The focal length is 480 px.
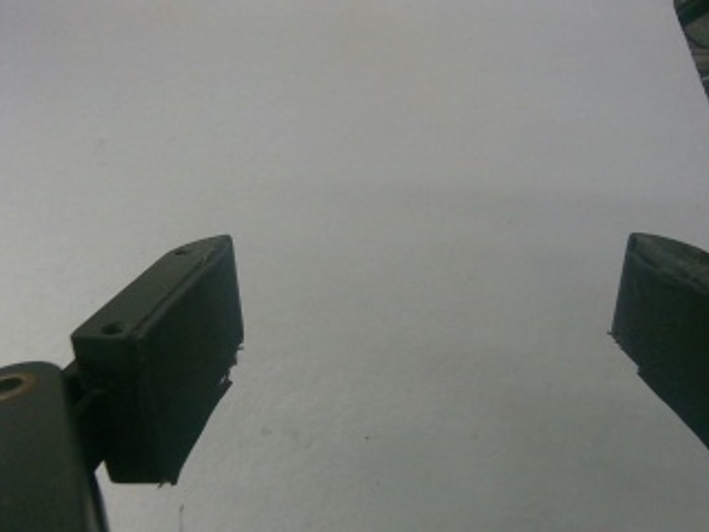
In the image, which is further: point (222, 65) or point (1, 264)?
point (222, 65)

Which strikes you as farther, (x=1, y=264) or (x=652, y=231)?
(x=1, y=264)

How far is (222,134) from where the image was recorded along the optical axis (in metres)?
0.20

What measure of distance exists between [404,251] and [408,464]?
0.219ft

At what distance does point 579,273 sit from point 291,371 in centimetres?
9.4

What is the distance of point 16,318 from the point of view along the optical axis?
165 mm

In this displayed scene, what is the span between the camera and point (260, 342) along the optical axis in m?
0.15

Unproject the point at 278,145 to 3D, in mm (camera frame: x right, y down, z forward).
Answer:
(-30, -48, 194)

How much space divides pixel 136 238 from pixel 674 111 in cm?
20.9

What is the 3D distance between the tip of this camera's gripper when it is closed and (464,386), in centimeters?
3.7

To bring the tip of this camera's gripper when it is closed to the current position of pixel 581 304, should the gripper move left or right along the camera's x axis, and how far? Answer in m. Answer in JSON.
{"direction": "right", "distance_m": 0.051}

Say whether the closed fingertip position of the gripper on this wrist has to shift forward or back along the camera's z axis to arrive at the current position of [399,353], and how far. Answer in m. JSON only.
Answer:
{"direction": "forward", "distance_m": 0.029}

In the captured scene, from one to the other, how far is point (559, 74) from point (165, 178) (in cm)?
16.7

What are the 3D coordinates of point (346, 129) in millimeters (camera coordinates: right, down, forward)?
(-3, -55, 195)

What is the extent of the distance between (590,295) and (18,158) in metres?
0.23

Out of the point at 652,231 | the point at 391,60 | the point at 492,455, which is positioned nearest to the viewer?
the point at 492,455

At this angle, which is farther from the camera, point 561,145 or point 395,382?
point 561,145

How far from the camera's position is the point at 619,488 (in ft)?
0.37

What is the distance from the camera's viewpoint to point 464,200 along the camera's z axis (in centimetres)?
16.8

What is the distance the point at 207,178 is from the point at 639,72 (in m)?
0.18

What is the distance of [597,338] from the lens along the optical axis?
135 millimetres

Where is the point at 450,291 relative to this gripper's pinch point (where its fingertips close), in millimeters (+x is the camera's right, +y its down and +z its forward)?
(12, 2, 38)

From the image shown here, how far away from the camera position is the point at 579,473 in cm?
11.7

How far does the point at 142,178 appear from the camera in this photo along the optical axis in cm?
19.3

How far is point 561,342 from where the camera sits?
0.14m

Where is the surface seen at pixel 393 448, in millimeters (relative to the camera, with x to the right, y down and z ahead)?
(10, 48, 127)

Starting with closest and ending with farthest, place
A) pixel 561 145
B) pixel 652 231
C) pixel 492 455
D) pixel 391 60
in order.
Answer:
1. pixel 492 455
2. pixel 652 231
3. pixel 561 145
4. pixel 391 60
